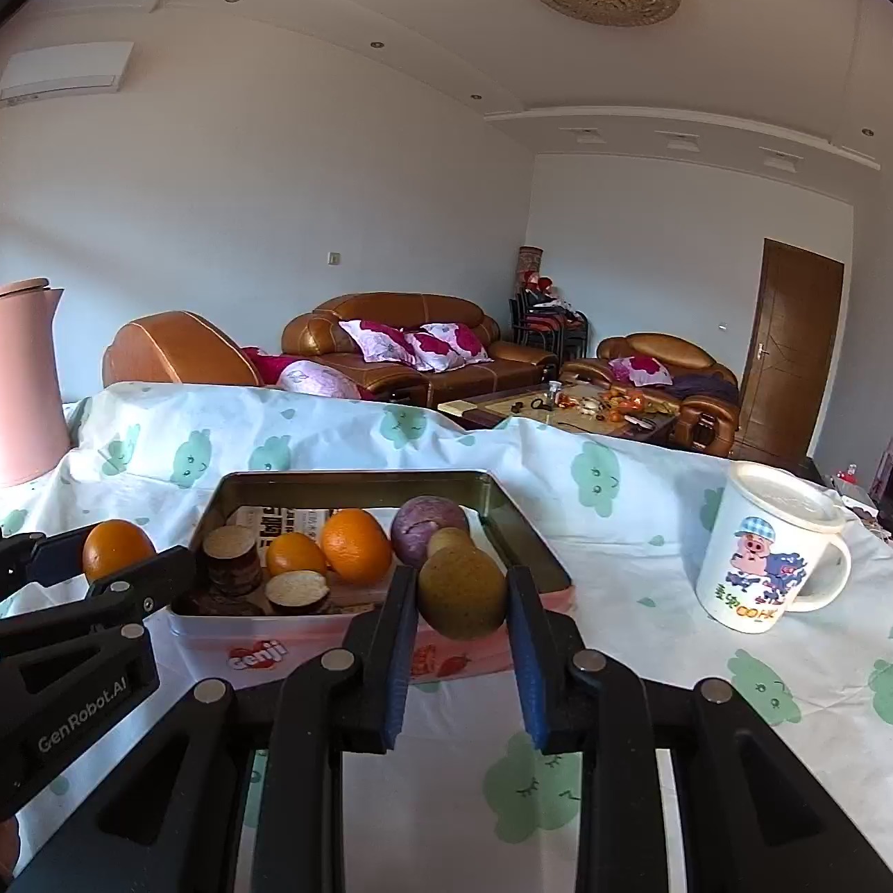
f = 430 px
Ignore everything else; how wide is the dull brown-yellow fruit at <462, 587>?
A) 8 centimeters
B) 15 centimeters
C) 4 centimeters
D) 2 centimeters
D)
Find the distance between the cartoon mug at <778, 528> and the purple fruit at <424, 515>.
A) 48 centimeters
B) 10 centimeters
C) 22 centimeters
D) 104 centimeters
C)
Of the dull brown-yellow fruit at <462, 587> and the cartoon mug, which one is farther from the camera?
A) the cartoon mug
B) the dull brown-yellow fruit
A)
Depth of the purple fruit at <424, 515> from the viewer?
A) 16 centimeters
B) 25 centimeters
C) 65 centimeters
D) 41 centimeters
B)
